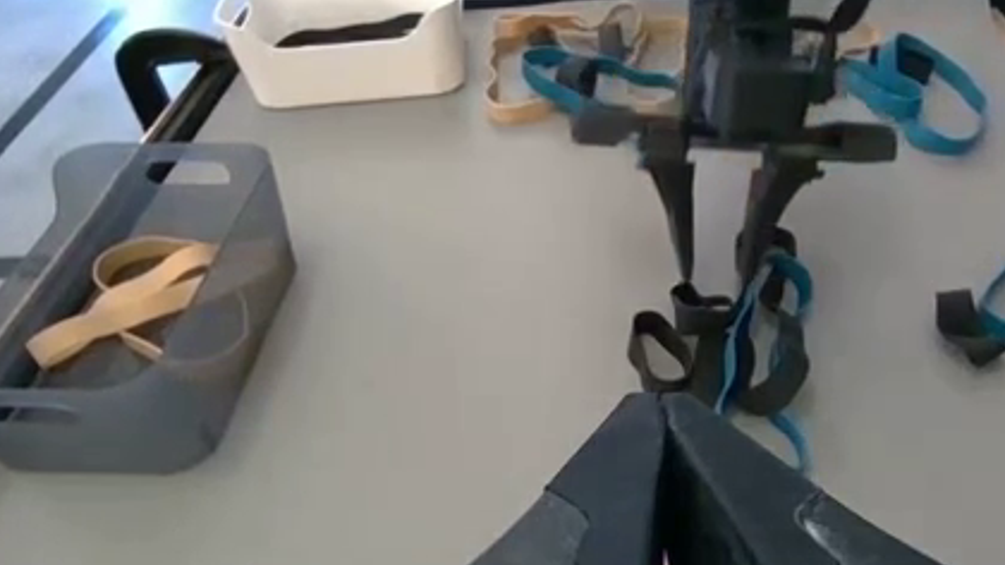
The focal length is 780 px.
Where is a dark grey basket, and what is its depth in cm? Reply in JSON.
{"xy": [113, 412], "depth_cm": 36.3}
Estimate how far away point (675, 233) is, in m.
0.440
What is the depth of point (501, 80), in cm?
66.2
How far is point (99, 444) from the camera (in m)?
0.383
